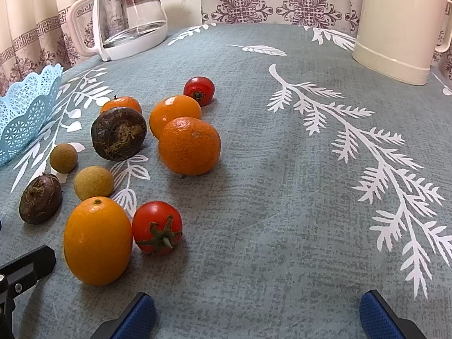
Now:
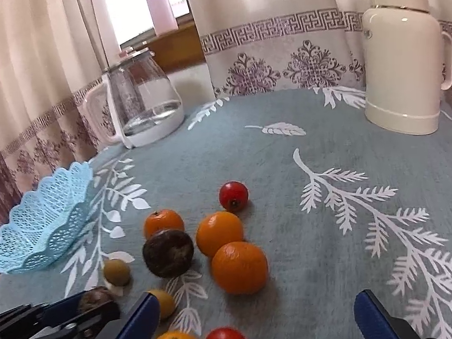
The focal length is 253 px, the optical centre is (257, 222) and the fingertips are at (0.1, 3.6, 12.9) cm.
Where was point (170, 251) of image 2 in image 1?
[119, 129]
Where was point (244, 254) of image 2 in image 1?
[195, 125]
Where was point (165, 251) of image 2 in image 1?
[114, 128]
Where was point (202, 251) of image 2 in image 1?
[153, 133]
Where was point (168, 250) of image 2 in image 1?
[117, 127]
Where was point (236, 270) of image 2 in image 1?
[183, 140]
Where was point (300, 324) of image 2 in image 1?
[247, 211]
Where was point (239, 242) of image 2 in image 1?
[193, 118]
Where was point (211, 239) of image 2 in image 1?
[164, 118]
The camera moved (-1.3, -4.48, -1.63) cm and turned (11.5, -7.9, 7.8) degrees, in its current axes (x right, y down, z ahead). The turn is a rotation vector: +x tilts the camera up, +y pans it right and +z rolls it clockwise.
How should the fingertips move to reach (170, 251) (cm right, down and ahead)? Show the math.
In image 1: (119, 129)
Lens distortion: too large to triangulate
Estimated depth ≈ 18.9 cm
Right of the camera ≈ -6.8 cm
Down from the camera ≈ 2.3 cm
From the fingertips = (right, down, depth) − fingertips = (-6.8, 2.3, 18.9) − (0.1, 3.6, 12.9) = (-6.9, -1.3, 6.0) cm
Would the fingertips close on that exact spot? no
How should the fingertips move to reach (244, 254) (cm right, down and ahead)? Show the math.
In image 1: (195, 125)
Lens distortion: too large to triangulate
Estimated depth ≈ 16.6 cm
Right of the camera = (x − centre x) × depth / focal length = (244 − 257) × 16.6 / 253 = -0.9 cm
Down from the camera = (y − centre y) × depth / focal length = (254 − 222) × 16.6 / 253 = 2.1 cm
From the fingertips = (right, down, depth) − fingertips = (-0.9, 2.1, 16.6) − (0.1, 3.6, 12.9) = (-1.0, -1.5, 3.7) cm
Would the fingertips close on that exact spot? no
